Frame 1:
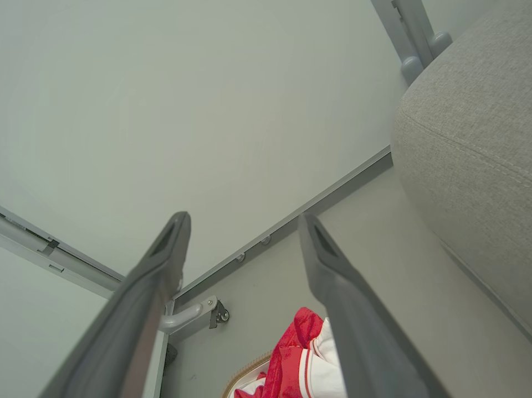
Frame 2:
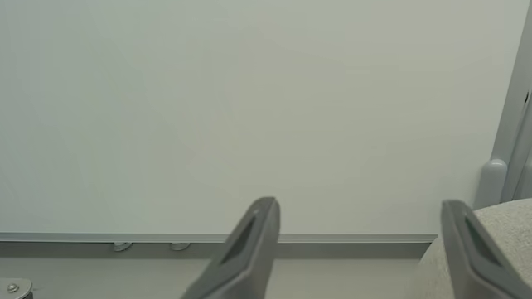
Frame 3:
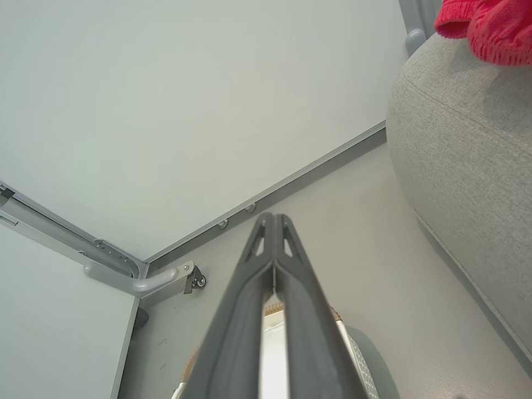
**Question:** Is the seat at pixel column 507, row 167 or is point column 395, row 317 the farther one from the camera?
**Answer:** point column 395, row 317

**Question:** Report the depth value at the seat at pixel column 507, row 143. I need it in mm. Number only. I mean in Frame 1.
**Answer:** 237

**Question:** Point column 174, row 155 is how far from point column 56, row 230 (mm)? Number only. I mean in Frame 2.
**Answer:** 284

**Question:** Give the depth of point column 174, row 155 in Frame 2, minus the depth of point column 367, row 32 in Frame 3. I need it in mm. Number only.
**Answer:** 130

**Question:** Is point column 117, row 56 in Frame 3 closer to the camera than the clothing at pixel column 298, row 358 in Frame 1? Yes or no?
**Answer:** no

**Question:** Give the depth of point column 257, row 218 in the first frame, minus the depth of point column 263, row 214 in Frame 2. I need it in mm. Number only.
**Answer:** 679

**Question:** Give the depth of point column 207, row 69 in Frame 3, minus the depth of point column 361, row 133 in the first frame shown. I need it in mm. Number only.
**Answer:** -136

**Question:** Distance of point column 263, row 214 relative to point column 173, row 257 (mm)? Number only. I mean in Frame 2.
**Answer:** 754

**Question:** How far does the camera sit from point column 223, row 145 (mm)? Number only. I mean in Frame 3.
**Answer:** 661

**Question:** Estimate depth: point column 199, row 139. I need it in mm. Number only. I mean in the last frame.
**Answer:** 645

